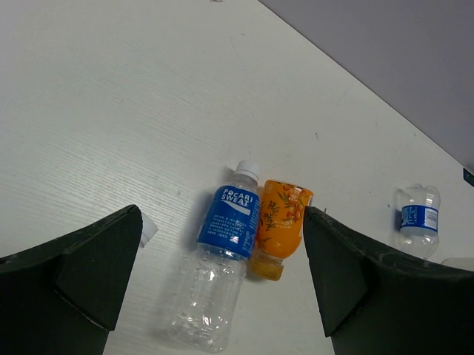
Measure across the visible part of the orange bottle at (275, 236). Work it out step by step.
Actual size ≈ 11.5 cm
Endpoints: (265, 277), (290, 184)
Apparent size = √((290 - 265)² + (277 - 184)²) = 96 px
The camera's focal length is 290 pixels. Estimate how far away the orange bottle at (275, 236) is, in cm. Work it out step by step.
Depth = focal length · actual size / apparent size = 290 · 11.5 / 96 = 34.7 cm
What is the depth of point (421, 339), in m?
0.059
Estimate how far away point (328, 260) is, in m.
0.108
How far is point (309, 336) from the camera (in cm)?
40.0
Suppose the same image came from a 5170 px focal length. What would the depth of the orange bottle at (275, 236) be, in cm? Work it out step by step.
Depth = focal length · actual size / apparent size = 5170 · 11.5 / 96 = 619.3 cm
